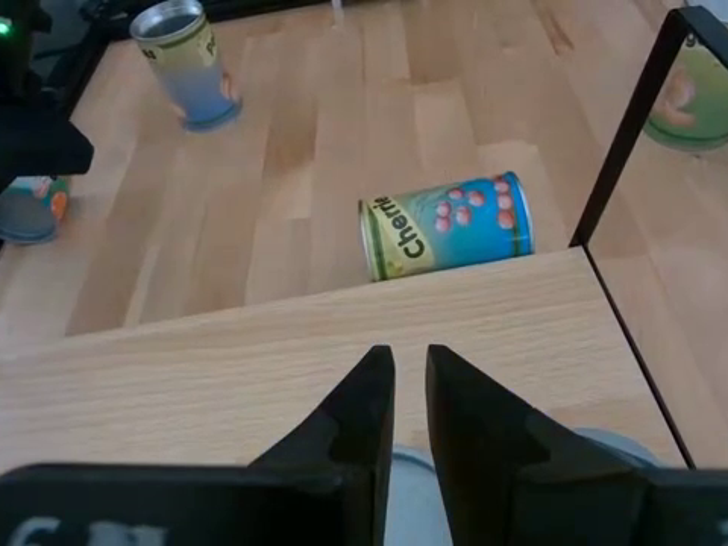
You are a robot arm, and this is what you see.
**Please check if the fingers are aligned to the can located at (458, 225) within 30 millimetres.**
no

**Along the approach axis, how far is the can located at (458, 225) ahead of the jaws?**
185 millimetres

